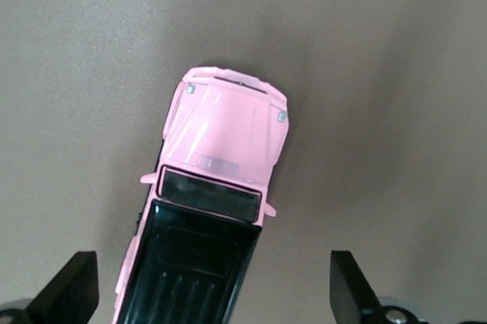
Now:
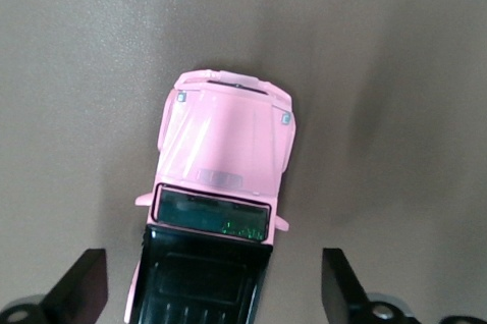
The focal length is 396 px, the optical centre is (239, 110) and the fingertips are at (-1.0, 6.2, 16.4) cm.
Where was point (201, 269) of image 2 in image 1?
[197, 243]
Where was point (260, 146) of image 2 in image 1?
[256, 139]
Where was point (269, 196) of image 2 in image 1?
[261, 184]
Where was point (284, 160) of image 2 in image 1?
[276, 154]
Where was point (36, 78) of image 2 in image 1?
[52, 60]
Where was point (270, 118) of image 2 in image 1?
[267, 115]
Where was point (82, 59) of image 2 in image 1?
[97, 47]
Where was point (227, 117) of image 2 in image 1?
[229, 111]
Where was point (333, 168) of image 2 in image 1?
[318, 166]
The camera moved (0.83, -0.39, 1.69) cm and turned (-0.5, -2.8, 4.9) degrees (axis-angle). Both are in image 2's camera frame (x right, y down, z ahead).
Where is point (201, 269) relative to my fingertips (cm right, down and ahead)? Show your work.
Same point in image 1: (197, 243)
Lens distortion: small
Without the rotation = (197, 243) rotated by (0.5, 2.8, -4.9) degrees = (228, 241)
Shift in y = 241 - 269 = -28 px
Pixels from centre = 241 - 110 = 131 px
Depth = (focal length · move down - pixels from centre · move ahead) / shift = (396 · (-0.39) - 131 · 1.69) / (-28) = (-154.44 - 221.39) / (-28) = -375.83 / (-28) = 13.4 cm
Right of the camera = (x - centre x) · depth / focal length = (201 - 239) · 13.4 / 396 = -1.3 cm
Down from the camera = (y - centre y) · depth / focal length = (269 - 110) · 13.4 / 396 = 5.4 cm
From the fingertips = (right, down, depth) - fingertips = (-1.3, 5.4, 13.4) - (-1.0, 6.2, 16.4) = (-0.3, -0.8, -3.0) cm
Between the fingers? maybe
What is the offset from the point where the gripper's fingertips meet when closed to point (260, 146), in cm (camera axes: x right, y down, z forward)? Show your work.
Same point in image 1: (256, 139)
Lens distortion: small
Without the rotation = (256, 139) rotated by (0.5, 2.8, -4.9) degrees = (278, 133)
Shift in x = 278 - 260 = 18 px
Pixels from centre = 278 - 239 = 39 px
Depth = (focal length · move right - pixels from centre · move ahead) / shift = (396 · 0.83 - 39 · 1.69) / 18 = (328.68 - 65.91) / 18 = 262.77 / 18 = 14.6 cm
Right of the camera = (x - centre x) · depth / focal length = (260 - 239) · 14.6 / 396 = 0.8 cm
Down from the camera = (y - centre y) · depth / focal length = (146 - 110) · 14.6 / 396 = 1.3 cm
From the fingertips = (right, down, depth) - fingertips = (0.8, 1.3, 14.6) - (-1.0, 6.2, 16.4) = (1.8, -4.9, -1.8) cm
Between the fingers? no
